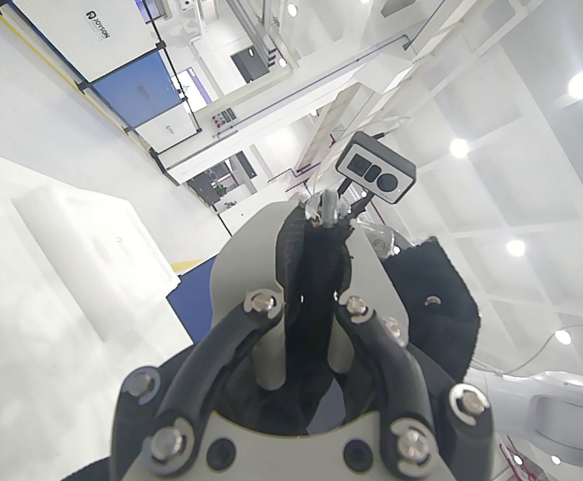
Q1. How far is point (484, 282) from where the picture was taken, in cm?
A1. 532.0 centimeters

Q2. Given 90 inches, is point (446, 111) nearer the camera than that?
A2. no

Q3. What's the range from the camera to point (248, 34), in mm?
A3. 5721 millimeters

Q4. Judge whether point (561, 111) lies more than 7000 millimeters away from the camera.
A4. no

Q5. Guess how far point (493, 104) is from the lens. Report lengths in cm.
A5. 354.3 centimeters

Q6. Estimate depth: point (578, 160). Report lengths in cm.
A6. 305.6 centimeters

